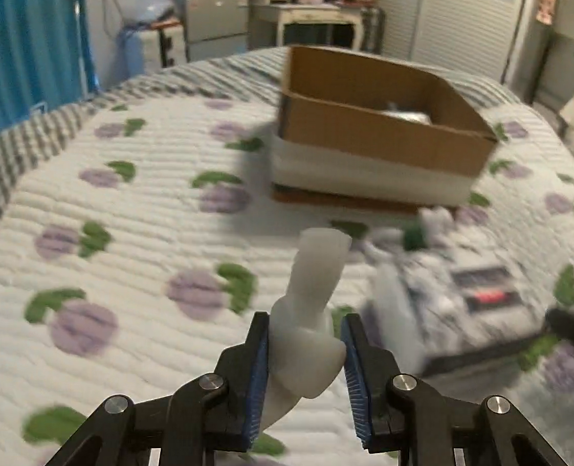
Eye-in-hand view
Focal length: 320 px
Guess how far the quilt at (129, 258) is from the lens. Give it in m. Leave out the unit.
0.234
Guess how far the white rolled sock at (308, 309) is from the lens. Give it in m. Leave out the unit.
0.099
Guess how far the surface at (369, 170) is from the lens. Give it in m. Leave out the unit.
0.276
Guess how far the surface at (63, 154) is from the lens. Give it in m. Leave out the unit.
0.306
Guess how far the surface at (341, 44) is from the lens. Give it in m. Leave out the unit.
2.222
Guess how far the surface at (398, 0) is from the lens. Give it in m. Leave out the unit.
1.977
